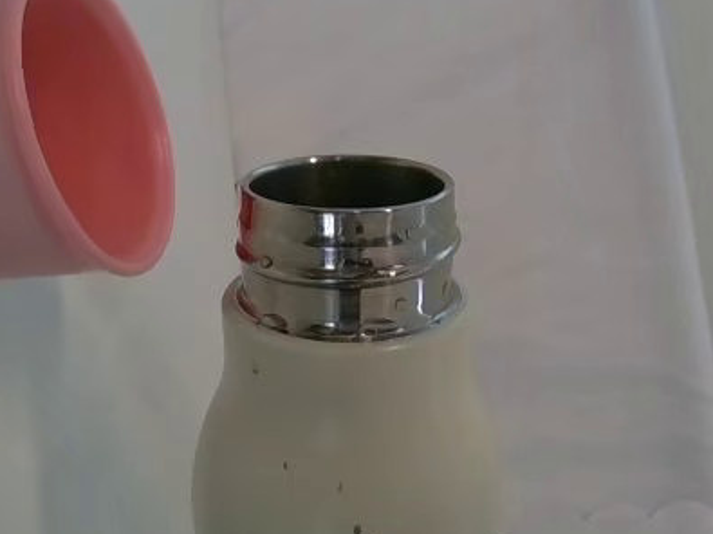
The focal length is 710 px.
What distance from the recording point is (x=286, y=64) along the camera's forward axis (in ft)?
1.728

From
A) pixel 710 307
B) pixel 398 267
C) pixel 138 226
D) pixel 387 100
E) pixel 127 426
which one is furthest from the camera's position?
pixel 710 307

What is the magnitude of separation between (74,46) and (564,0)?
39.6 cm

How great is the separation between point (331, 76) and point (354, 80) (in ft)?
0.058

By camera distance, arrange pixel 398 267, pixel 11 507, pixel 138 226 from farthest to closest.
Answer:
1. pixel 11 507
2. pixel 138 226
3. pixel 398 267

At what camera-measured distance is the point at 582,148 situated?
47.5 cm

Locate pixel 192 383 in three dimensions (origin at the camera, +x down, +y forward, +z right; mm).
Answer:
(64, 381, -90)

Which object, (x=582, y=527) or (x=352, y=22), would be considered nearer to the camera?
(x=582, y=527)

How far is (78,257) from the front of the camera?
5.57 inches

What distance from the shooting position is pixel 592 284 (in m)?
0.462

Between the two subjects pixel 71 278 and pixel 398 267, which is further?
pixel 71 278

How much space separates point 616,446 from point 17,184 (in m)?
0.407

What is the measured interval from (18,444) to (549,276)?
34.1cm

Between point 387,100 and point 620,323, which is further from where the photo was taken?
point 387,100

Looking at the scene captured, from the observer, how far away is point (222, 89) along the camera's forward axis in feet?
1.743

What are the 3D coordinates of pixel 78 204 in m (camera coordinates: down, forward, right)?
(-0.016, 0.180, -0.071)

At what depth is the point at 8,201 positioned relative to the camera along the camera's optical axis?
131 mm

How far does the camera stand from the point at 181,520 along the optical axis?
337 millimetres

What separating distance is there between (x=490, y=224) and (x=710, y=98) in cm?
22.3

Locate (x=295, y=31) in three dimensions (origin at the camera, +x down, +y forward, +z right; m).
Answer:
(-0.169, 0.528, -0.045)

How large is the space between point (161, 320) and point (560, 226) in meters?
0.262

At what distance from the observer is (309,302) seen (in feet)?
0.388

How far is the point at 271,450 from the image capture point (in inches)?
4.98
